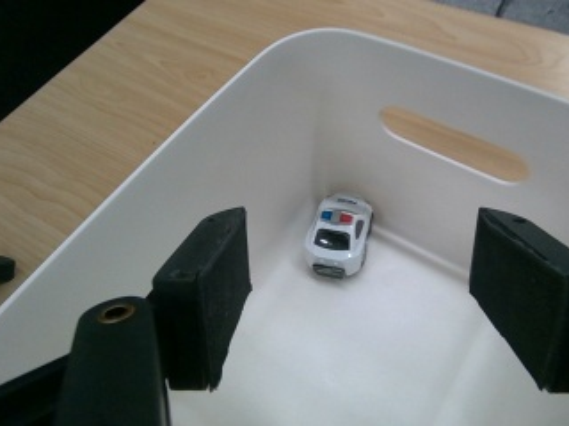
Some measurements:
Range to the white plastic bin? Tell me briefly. 0.248 m, roughly.
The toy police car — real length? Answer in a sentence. My estimate is 0.062 m.
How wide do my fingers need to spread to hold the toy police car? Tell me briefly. Approximately 0.037 m.
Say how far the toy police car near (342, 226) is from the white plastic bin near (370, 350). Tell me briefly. 0.082 m or so.
